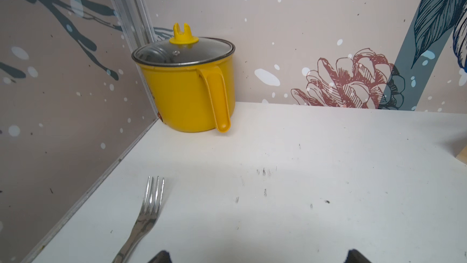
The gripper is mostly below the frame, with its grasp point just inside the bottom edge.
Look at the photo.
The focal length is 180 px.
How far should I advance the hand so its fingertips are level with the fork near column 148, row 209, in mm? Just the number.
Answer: 113
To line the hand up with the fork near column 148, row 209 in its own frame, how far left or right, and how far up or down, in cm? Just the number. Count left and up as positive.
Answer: (+13.7, -7.3)
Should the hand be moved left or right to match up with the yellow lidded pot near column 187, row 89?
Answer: left
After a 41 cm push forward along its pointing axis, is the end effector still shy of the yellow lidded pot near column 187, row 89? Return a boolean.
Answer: false
